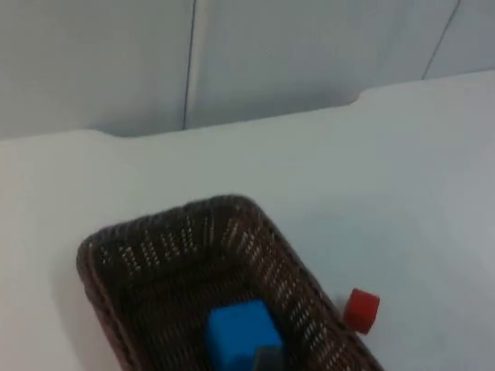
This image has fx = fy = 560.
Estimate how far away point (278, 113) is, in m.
0.832
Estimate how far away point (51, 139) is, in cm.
68.9
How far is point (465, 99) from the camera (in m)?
0.888
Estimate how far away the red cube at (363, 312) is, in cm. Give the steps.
Real size ≈ 3.0 cm
Opposite edges: (346, 307), (376, 316)
Apparent size = sqrt((376 - 346)^2 + (316 - 307)^2) = 31 px
Depth = focal length * real size / apparent size = 560 * 3.0 / 31 = 54.2 cm
